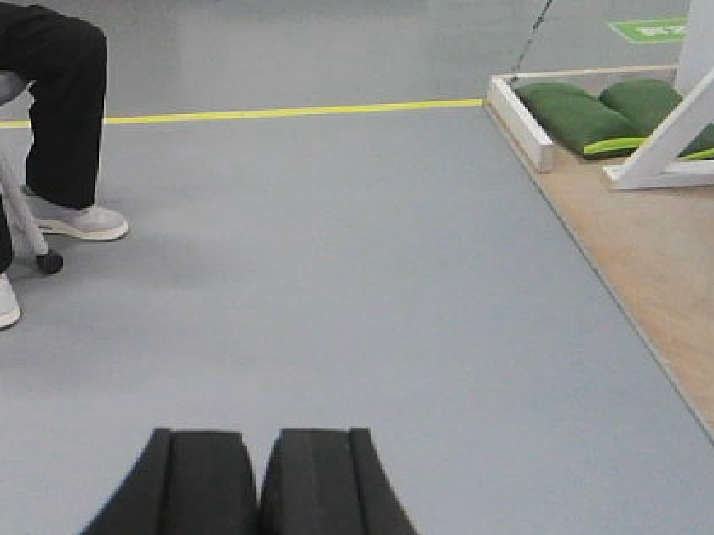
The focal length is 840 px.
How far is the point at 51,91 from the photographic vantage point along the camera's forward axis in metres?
1.719

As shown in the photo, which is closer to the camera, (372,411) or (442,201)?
(372,411)

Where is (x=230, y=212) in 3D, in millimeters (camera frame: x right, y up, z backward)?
(-316, 139, -2100)

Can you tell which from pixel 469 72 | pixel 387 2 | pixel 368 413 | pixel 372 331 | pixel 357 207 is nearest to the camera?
pixel 368 413

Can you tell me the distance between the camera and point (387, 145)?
244.5cm

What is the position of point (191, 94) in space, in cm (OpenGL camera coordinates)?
(-55.8, 58.6, -282.1)

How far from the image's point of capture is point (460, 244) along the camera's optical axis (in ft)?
6.456

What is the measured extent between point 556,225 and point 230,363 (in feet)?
2.903

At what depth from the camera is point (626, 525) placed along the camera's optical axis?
4.166ft

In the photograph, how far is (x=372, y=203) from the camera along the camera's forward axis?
2137 millimetres

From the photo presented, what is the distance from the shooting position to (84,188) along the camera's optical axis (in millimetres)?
1886

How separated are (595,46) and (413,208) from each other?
1435 mm

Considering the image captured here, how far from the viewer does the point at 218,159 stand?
2369 mm

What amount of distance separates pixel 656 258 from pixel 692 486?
66.4 centimetres

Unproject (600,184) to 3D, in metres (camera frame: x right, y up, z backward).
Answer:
(0.599, 0.205, -2.183)

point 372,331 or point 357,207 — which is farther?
point 357,207

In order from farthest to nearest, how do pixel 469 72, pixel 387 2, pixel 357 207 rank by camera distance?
1. pixel 387 2
2. pixel 469 72
3. pixel 357 207

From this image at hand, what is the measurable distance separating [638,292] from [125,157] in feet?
4.654

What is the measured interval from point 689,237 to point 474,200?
0.487 m

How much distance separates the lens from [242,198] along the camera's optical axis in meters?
2.167

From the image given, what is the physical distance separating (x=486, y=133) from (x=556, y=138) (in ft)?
0.665

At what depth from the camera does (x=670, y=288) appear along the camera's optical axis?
5.871 feet

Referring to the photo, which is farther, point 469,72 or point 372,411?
point 469,72
